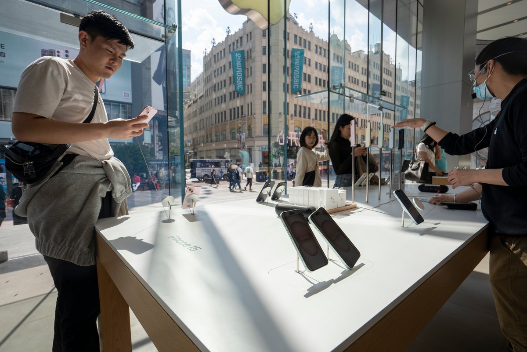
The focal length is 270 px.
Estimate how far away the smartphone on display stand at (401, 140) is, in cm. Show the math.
Edge pixels: (401, 128), (401, 150)
Real span ≈ 14.7 cm
Span in pixels = 150 − 128 = 22 px
Distance from the camera = focal length × real span / span in pixels = 270 × 14.7 / 22 = 180.4 cm
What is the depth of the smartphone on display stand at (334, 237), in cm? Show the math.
Edge pixels: (313, 211), (355, 264)
Real span ≈ 17.6 cm
Span in pixels = √((355 − 313)² + (264 − 211)²) = 68 px
Distance from the camera = focal length × real span / span in pixels = 270 × 17.6 / 68 = 69.9 cm
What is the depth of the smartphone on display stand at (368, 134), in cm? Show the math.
Edge pixels: (368, 122), (368, 147)
Real span ≈ 16.6 cm
Span in pixels = 147 − 122 = 25 px
Distance from the camera = focal length × real span / span in pixels = 270 × 16.6 / 25 = 179.3 cm
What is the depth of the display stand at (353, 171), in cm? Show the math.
Edge pixels: (353, 146), (352, 204)
Real span ≈ 37.2 cm
Span in pixels = √((353 − 352)² + (204 − 146)²) = 58 px
Distance from the camera = focal length × real span / span in pixels = 270 × 37.2 / 58 = 173.2 cm
